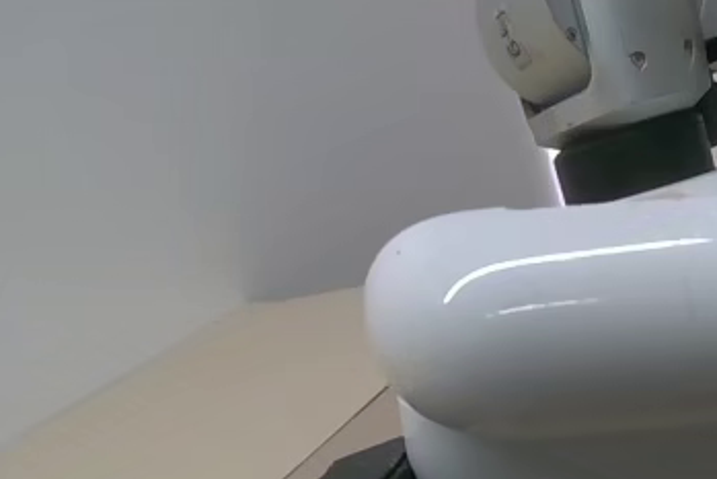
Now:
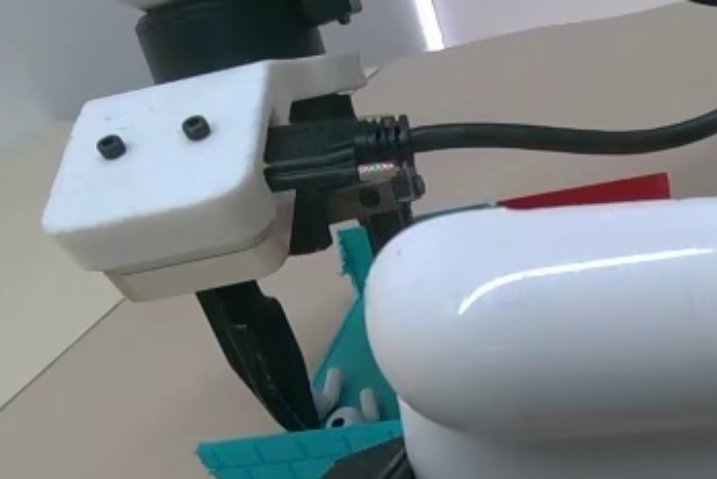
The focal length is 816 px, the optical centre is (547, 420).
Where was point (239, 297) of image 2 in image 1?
hidden
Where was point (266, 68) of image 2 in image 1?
hidden
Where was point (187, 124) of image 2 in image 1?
hidden
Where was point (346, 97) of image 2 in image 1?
hidden
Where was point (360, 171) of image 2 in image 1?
hidden
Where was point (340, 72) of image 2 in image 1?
hidden
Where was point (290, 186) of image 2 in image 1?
hidden
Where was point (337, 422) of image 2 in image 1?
out of view
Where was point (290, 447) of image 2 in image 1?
out of view
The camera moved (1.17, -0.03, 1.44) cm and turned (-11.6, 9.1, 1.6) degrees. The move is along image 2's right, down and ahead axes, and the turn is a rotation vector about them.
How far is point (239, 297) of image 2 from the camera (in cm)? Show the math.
Same point in image 1: hidden, so can't triangulate
Depth by eye: about 22.1 cm
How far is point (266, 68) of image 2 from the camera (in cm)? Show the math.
Same point in image 1: hidden, so can't triangulate
Depth by eye: about 18.1 cm
